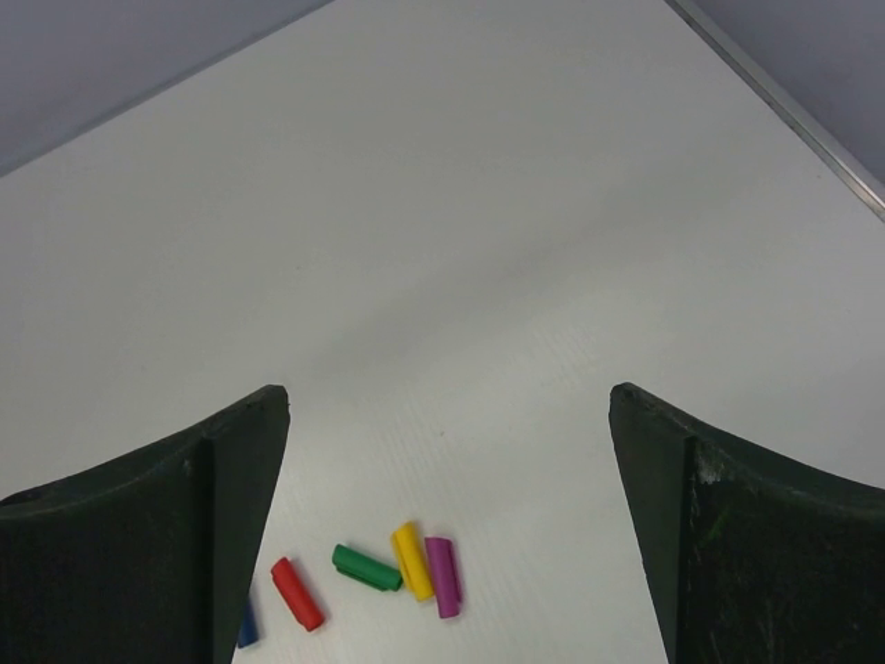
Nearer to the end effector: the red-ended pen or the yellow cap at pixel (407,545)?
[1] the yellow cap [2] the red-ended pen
1
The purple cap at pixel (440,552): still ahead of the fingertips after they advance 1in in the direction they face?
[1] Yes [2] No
2
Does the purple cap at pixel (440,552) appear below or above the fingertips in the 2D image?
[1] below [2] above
1
